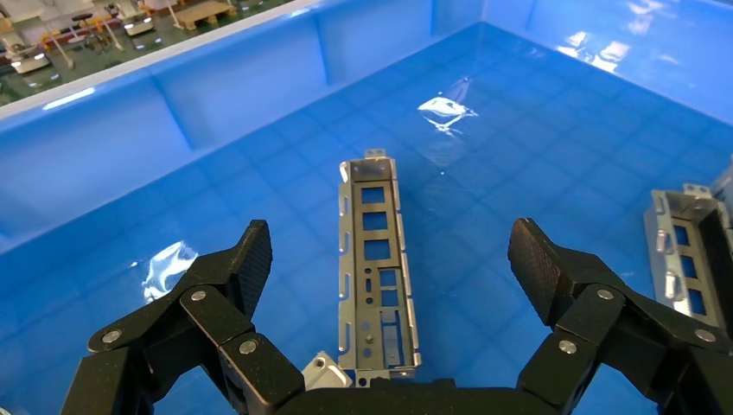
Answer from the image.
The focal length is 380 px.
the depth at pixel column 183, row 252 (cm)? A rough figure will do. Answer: Somewhere near 25 cm.
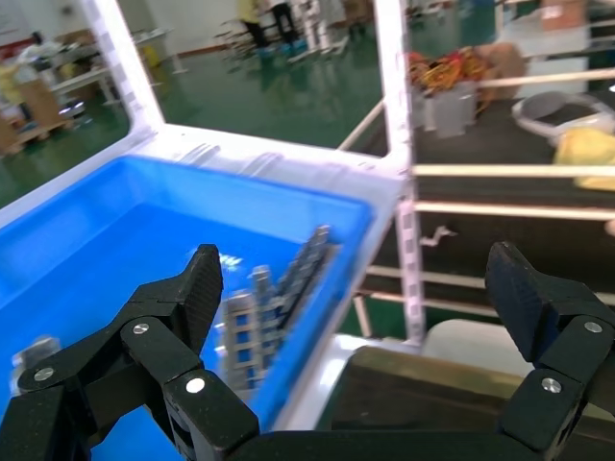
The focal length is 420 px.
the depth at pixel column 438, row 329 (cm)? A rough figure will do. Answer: Somewhere near 74 cm.
